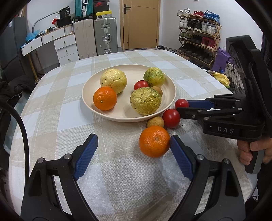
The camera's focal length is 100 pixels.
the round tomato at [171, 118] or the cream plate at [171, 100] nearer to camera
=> The round tomato, I think.
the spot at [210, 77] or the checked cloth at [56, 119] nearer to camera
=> The checked cloth at [56, 119], I think.
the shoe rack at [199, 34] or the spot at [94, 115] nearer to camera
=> The spot at [94, 115], I think.
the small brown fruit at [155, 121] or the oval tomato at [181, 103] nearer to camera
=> The small brown fruit, I think.
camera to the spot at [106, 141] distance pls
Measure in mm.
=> Roughly 143 millimetres.
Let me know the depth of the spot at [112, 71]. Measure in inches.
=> About 7.0 inches from the camera.
